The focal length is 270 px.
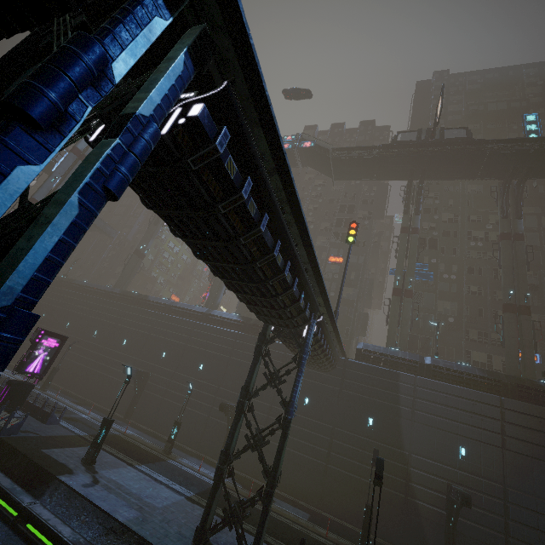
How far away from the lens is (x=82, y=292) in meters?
42.8

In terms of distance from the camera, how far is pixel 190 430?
27.4 metres

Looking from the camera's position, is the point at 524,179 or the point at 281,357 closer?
the point at 281,357

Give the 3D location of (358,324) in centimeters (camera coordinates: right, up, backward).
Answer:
(1305, -786, -4156)

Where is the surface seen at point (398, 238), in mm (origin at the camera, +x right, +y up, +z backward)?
(16547, 4401, -35656)

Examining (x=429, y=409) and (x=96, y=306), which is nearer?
(x=429, y=409)

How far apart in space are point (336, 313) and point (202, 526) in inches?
573

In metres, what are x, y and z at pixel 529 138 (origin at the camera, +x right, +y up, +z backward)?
(27.68, 14.46, -29.38)

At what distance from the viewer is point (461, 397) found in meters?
22.2

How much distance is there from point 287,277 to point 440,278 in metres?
36.0

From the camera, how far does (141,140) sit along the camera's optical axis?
12.8 feet

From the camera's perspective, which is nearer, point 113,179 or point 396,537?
point 113,179

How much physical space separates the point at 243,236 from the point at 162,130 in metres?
3.23

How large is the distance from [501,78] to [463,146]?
3784 cm

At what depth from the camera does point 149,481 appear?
16.6 m

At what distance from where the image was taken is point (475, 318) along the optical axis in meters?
34.2

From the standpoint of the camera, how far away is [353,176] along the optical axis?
39.9m

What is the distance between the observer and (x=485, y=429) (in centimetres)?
2081

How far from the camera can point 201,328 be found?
32.5 meters

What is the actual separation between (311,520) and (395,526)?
6529 millimetres

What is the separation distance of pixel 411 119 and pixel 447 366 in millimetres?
51032

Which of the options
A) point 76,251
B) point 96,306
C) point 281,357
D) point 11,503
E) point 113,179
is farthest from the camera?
point 76,251

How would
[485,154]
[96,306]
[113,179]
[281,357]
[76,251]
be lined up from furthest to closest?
1. [76,251]
2. [96,306]
3. [485,154]
4. [281,357]
5. [113,179]
